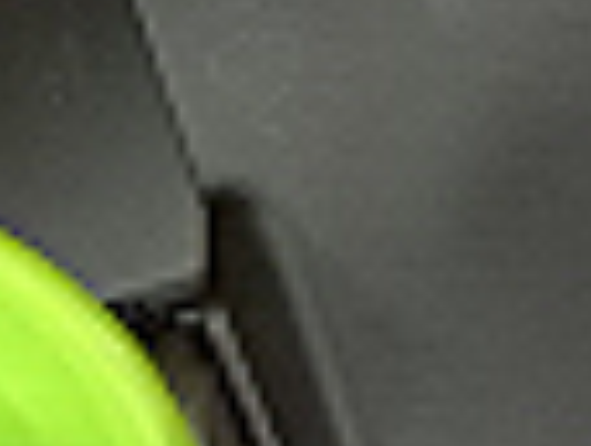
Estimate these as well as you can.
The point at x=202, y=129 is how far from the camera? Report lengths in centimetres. Approximately 45.0 centimetres.
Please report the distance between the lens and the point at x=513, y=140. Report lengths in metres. Approximately 0.421 metres.
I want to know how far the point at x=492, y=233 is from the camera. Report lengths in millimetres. Approximately 426 millimetres.
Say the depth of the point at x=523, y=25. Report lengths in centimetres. Approximately 41.2 centimetres.
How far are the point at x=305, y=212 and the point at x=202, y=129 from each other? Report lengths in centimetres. Approximately 6.3 centimetres.
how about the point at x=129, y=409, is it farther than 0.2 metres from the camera No.
